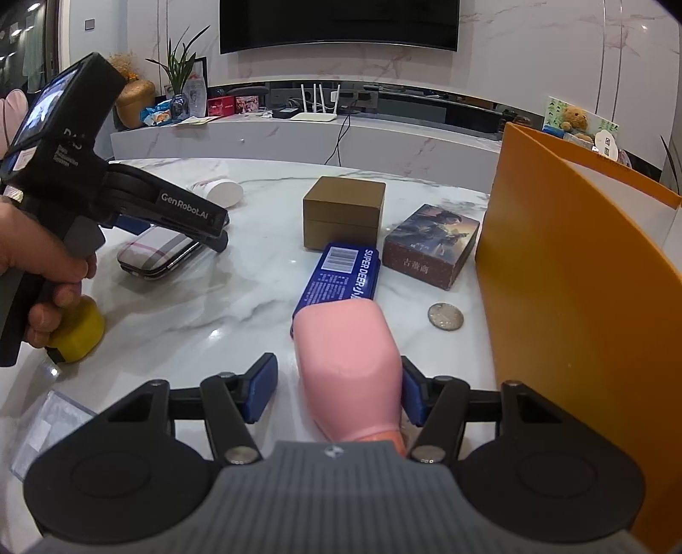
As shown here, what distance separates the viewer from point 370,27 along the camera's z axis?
1.03m

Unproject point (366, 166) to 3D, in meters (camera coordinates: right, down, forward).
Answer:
(0.131, -0.504, 1.289)

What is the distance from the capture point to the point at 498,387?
0.491 feet

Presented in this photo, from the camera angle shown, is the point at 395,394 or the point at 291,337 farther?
the point at 291,337

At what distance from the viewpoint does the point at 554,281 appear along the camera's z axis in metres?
0.11

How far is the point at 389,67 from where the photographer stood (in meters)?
1.20

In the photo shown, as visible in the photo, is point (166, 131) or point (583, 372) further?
point (166, 131)

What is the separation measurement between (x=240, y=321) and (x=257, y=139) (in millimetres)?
1433

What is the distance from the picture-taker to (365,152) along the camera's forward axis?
125.0 centimetres

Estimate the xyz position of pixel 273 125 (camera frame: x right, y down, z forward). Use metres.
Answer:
(-0.284, -0.735, 1.314)

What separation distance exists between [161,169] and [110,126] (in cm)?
225.3

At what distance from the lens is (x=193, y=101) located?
61.26 inches

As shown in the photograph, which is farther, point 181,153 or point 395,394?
point 181,153

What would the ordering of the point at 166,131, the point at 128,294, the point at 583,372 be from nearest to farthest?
the point at 583,372 → the point at 128,294 → the point at 166,131

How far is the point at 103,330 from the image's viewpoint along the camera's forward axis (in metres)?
0.17

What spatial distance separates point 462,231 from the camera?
0.24m

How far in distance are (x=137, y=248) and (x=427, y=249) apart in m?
0.22

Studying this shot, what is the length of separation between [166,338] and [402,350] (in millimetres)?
143

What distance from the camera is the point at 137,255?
21.3cm

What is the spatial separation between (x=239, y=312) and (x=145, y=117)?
7.025 feet

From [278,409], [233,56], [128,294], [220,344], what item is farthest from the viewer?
[233,56]

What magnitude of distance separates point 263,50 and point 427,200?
62.31 inches

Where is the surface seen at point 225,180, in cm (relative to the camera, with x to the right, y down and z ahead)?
(-11.4, -10.9, 30.6)
